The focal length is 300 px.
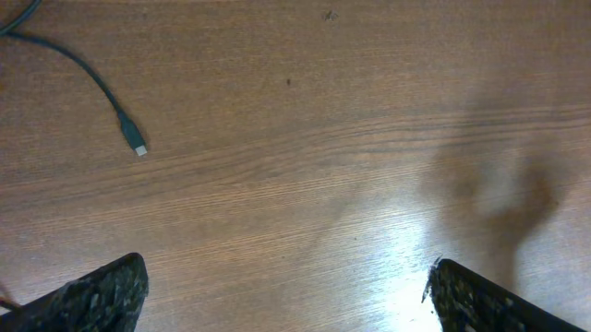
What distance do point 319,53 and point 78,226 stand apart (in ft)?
0.905

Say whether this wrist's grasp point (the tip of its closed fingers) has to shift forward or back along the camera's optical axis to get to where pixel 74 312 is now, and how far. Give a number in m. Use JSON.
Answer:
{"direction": "back", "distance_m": 0.031}

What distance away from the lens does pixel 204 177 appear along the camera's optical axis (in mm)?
284

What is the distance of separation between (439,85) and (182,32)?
0.270 m

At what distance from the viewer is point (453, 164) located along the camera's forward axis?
0.340 m

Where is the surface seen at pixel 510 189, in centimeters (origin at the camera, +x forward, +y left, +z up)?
(35.9, -25.8, -2.8)

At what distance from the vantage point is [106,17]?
0.847 ft

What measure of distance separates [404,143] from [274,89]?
0.150m

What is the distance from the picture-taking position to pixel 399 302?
337mm

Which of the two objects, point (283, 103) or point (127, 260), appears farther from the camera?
point (283, 103)

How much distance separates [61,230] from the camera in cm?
26.1

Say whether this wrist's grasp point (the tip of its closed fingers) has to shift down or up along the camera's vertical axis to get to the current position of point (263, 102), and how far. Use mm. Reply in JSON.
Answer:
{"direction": "up", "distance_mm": 96}

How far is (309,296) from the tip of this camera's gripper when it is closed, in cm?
24.2

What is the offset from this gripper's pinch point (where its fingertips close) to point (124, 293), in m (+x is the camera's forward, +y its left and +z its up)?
(-0.013, 0.046, -0.001)

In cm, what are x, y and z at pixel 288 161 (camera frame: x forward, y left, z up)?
(30.0, 0.8, 0.5)

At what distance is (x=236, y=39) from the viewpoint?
282 millimetres

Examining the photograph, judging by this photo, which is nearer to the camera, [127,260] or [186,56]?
[127,260]

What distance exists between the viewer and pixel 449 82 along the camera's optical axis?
33.2 centimetres

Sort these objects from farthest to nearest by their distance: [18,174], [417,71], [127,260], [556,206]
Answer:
[556,206] > [417,71] > [18,174] > [127,260]

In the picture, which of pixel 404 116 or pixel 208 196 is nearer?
pixel 208 196

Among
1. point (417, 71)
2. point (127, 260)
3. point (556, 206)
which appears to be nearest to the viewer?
point (127, 260)

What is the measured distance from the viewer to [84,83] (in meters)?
0.258

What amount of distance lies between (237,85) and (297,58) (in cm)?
6.5

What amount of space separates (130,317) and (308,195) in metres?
0.230

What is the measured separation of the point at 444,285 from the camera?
3.57 inches

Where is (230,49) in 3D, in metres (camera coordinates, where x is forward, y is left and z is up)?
(0.281, 0.062, 0.111)

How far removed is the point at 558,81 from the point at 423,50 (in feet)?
0.619
